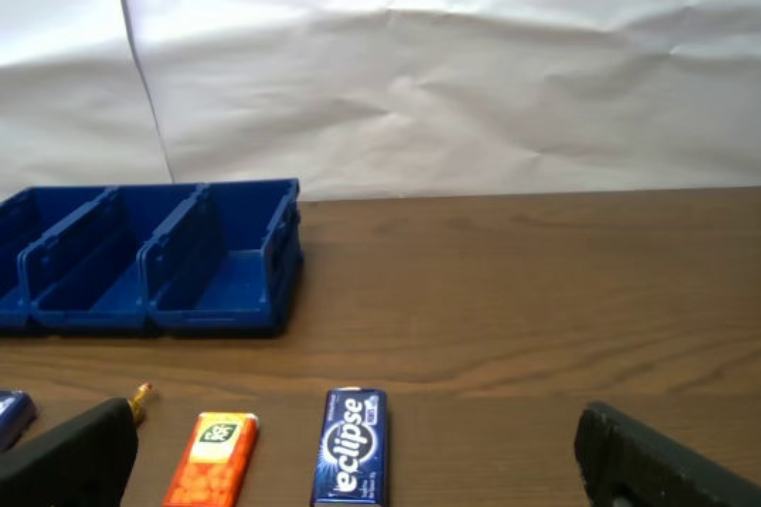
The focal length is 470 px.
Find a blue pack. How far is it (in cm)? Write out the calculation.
Pixel: (352, 468)
Edge pixels: (319, 448), (386, 448)
Apparent size = 386 − 319 = 67 px
Real size ≈ 3.7 cm
Depth = focal length × real size ÷ apparent size = 470 × 3.7 ÷ 67 = 26.0 cm
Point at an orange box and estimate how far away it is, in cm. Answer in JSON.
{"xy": [207, 482], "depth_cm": 25.5}
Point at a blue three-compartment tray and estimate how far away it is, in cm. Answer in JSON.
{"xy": [172, 257], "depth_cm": 38.7}
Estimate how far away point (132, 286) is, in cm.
45.7
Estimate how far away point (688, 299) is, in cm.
39.9
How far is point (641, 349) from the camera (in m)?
0.349
